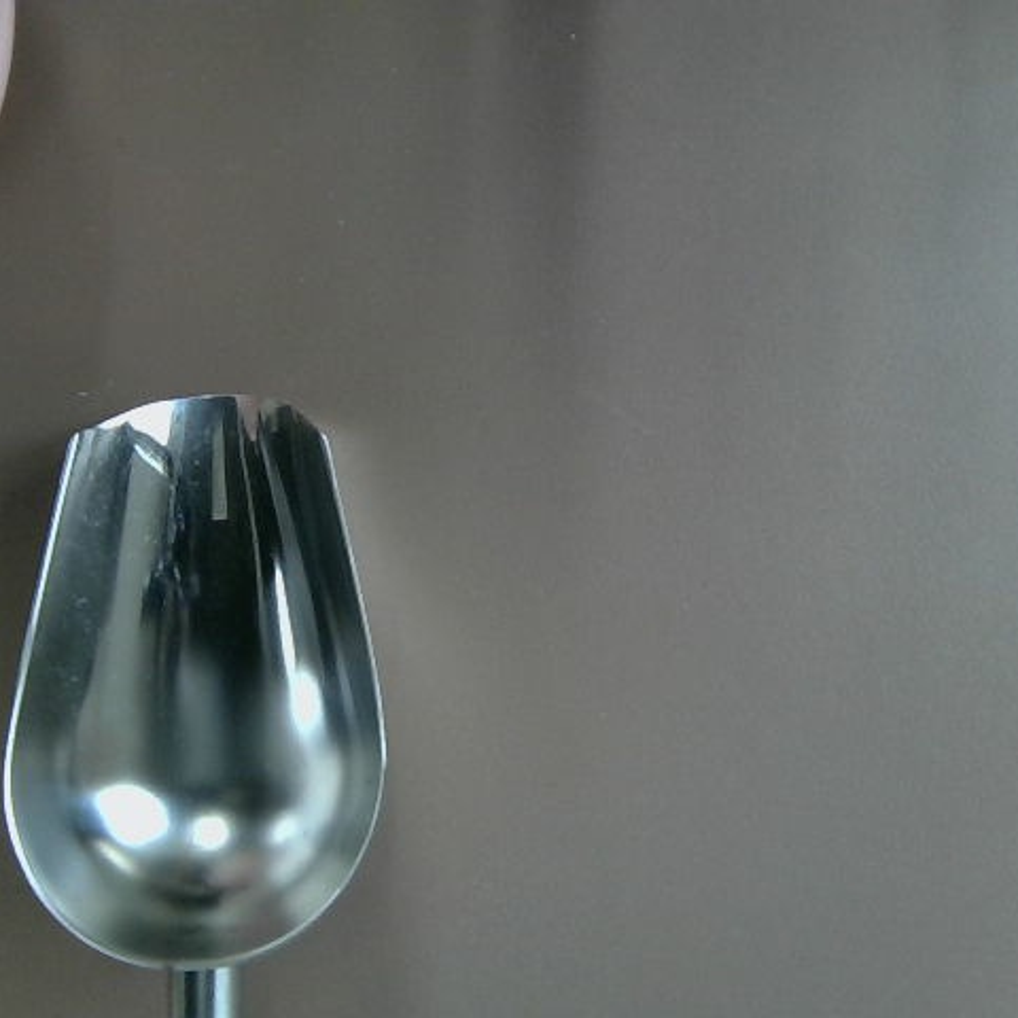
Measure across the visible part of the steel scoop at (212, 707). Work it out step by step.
Physical span ~ 9.5 cm
Opposite edges: (13, 707), (380, 707)
Span in pixels = 380 - 13 = 367 px
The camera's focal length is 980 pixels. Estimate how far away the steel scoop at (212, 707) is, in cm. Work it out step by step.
Depth = focal length * physical span / span in pixels = 980 * 9.5 / 367 = 25.4 cm
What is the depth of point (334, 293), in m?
0.281
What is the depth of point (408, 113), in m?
0.278
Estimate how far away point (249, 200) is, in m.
0.280
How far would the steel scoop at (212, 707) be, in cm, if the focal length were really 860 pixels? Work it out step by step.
Depth = focal length * physical span / span in pixels = 860 * 9.5 / 367 = 22.3 cm
